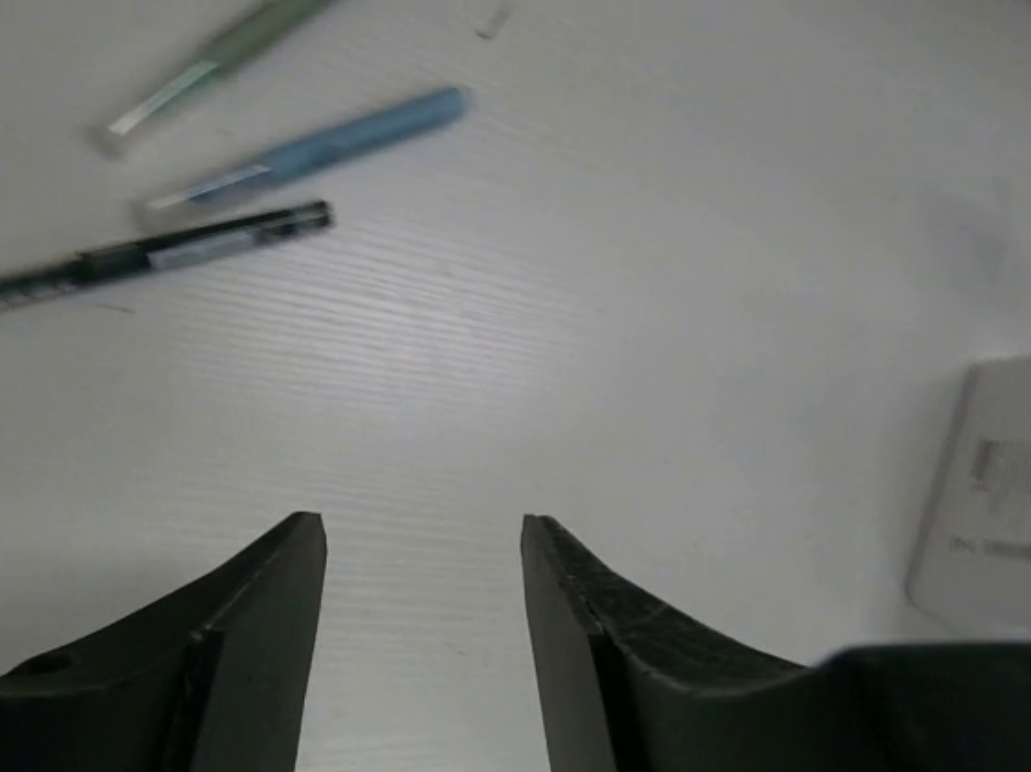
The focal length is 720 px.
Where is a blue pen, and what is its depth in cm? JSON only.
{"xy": [270, 169], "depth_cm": 22.4}
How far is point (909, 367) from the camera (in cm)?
36.3
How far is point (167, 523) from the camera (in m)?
0.215
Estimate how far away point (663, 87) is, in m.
0.295
